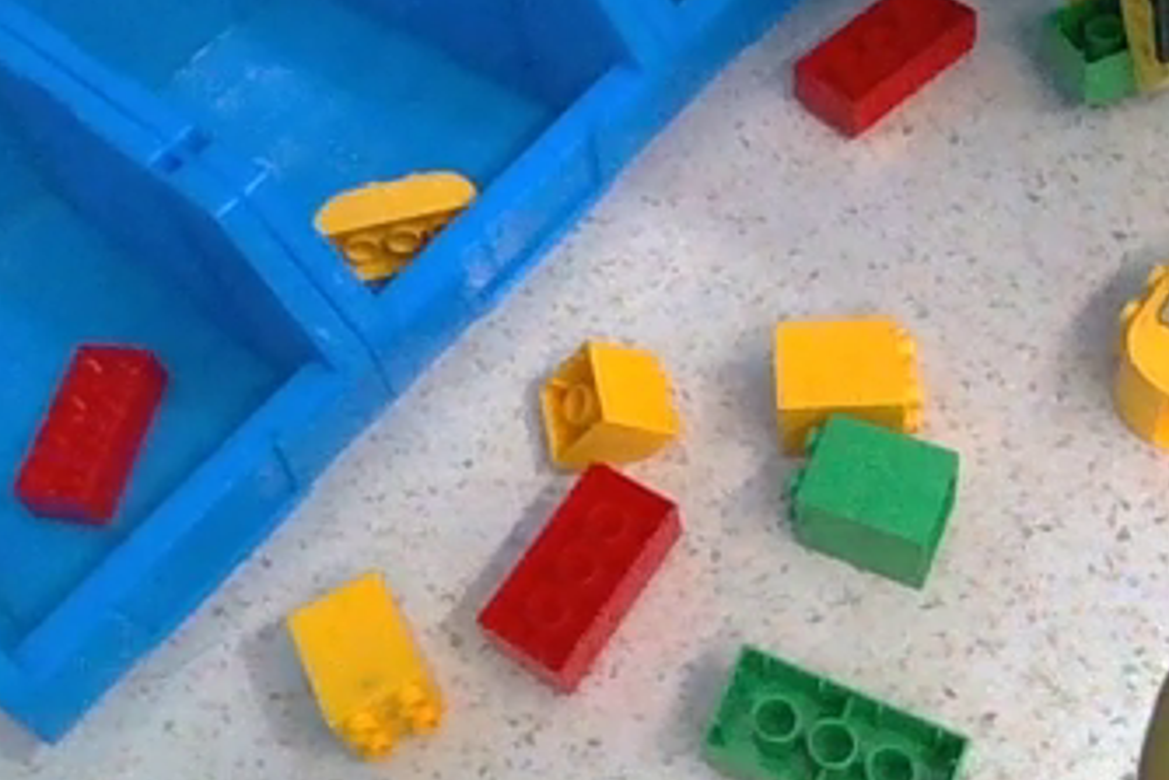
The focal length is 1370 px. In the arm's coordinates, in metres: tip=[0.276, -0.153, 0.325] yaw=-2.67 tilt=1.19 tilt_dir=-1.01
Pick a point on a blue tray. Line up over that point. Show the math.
Blue tray: pixel (197, 536)
Going straight down, the gripper lands: below the picture
Offset right in the picture ≈ -0.144 m
Offset up in the picture ≈ 0.164 m
Picture right, in the arm's axes = (cos(yaw), sin(yaw)) = (cos(-2.67), sin(-2.67)) = (-0.891, -0.454)
Picture up, in the arm's axes = (-sin(yaw), cos(yaw)) = (0.454, -0.891)
Move = offset right · picture right + offset up · picture up = -0.144 · (-0.891, -0.454) + 0.164 · (0.454, -0.891) = (0.203, -0.081) m
New position = tip + move = (0.276, -0.153) + (0.203, -0.081) = (0.479, -0.234) m
Length of the move = √(0.203² + (-0.081)²) = 0.219 m
Lined up before moving (within 0.02 m)? 0.219 ≥ 0.02, so no
